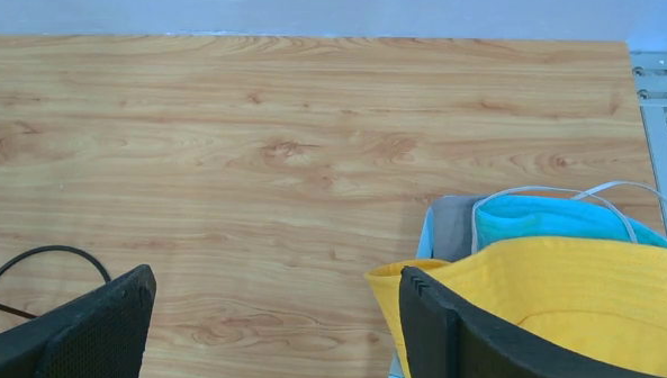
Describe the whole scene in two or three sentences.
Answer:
A light wood-grain surface fills most of the view, with a pale strip along the top and a metal rail at the right edge. Yellow, bright blue and grey fabric items are piled at the lower right, with thin pale straps on the blue one. Two dark gripper fingers reach in from the bottom, and a thin black cable curves in at the left.
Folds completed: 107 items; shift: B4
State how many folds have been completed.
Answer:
107 items
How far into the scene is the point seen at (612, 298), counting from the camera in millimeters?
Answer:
~315mm.
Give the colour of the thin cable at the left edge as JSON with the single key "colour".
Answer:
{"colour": "black"}
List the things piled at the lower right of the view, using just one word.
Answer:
Fabrics
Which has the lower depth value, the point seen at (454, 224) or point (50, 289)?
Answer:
The point seen at (454, 224).
